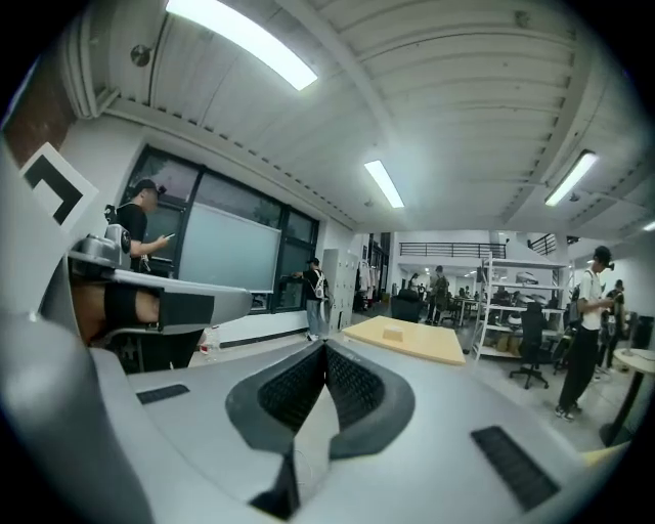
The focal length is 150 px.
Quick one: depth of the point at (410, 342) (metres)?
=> That's 1.148m.
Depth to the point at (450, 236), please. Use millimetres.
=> It's 4663mm away.
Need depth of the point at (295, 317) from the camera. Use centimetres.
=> About 297.4cm.
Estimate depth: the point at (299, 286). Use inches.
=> That's 132.2in.
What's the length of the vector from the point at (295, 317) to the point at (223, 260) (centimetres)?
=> It's about 169.9cm.
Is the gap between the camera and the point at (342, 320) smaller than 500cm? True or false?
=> true
